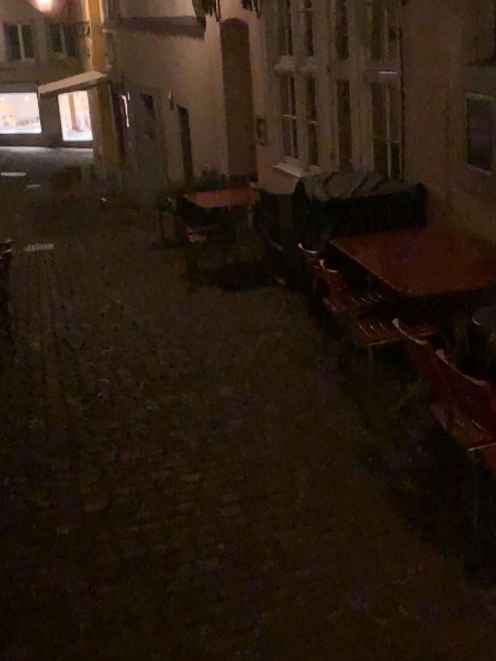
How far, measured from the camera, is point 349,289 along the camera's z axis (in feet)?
15.1

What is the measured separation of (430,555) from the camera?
3.24 m

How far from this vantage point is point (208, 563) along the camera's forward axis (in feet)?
11.1

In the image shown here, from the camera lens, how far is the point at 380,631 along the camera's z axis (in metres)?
2.81

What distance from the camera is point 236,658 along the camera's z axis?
278cm

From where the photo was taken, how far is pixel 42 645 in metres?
3.00

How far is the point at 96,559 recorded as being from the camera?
3.53 meters

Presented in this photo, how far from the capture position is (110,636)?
3002 millimetres

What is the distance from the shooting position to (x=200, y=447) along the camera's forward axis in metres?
4.54
